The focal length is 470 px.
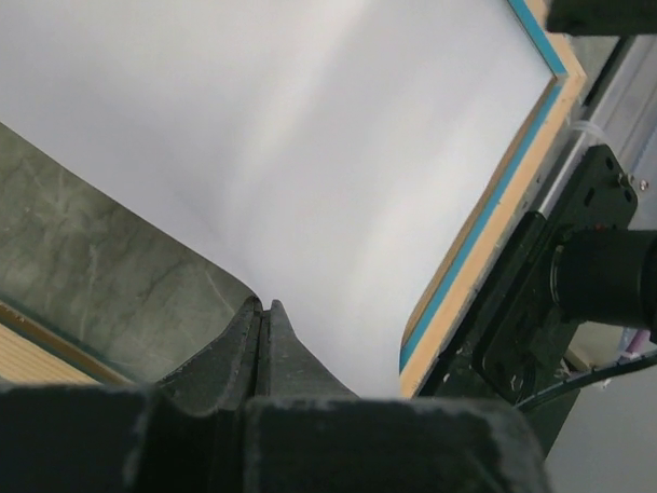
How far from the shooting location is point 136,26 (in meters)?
0.188

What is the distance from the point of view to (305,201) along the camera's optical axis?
0.233 meters

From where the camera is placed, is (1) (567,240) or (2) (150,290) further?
(1) (567,240)

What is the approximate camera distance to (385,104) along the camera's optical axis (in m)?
0.261

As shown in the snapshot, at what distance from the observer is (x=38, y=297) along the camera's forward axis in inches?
6.86

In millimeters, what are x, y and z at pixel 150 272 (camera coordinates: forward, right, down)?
(198, -78, 11)

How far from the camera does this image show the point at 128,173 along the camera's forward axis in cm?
19.1

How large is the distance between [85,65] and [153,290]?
9.7cm

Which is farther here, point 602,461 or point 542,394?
point 602,461

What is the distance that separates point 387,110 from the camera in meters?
0.262

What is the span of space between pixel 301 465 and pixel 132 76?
0.647 feet

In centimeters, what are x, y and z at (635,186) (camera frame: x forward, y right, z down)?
(39.6, 24.5, -4.8)

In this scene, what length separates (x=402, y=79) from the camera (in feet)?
0.878

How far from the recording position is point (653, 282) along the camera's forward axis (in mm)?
277

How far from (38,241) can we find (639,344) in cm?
43.5

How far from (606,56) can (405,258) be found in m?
0.258

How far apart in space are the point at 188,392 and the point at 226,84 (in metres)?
0.169

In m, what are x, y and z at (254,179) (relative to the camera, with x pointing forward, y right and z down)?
(0.219, -0.036, -0.032)

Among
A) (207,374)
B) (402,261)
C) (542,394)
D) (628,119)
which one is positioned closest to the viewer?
(207,374)

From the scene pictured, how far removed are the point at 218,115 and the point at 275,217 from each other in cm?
5.4

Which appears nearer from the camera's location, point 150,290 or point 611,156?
point 150,290

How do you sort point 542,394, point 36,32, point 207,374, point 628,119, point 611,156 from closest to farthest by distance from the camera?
point 207,374 → point 36,32 → point 542,394 → point 611,156 → point 628,119

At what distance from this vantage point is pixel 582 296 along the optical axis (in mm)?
308
